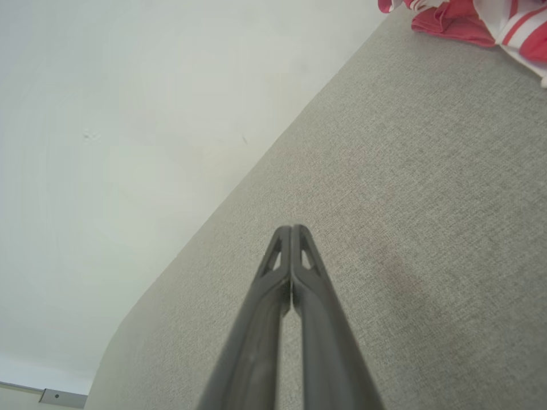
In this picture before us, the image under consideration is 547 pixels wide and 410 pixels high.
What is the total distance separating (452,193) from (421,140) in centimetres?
5.3

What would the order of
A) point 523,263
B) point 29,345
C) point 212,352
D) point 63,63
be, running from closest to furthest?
point 523,263, point 212,352, point 63,63, point 29,345

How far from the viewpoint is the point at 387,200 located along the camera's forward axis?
180 mm

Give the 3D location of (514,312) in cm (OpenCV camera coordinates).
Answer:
(10.0, 4.5, 10.2)

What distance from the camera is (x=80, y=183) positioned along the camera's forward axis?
661 mm

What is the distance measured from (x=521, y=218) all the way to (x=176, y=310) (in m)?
0.36

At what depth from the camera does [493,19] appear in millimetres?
164

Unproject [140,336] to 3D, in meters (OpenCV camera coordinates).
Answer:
(-0.194, 0.192, 0.412)

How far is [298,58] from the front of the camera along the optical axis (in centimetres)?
54.5

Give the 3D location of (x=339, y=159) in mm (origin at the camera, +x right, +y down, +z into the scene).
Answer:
(59, -41, 249)

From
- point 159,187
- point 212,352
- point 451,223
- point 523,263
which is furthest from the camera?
point 159,187

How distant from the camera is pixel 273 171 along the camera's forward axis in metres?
0.36

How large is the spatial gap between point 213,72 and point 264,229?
39.9cm

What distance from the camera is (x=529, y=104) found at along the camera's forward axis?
0.14 m

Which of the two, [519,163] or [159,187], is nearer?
[519,163]

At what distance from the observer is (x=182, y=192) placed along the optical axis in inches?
26.79

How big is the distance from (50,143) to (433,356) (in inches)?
29.34

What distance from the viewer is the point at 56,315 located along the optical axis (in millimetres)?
864

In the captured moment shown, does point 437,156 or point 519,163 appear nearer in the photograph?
point 519,163

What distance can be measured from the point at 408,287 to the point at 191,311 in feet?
0.84

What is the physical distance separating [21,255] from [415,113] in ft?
3.12

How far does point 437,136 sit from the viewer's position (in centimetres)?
17.5

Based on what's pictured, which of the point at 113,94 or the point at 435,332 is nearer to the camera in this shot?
the point at 435,332
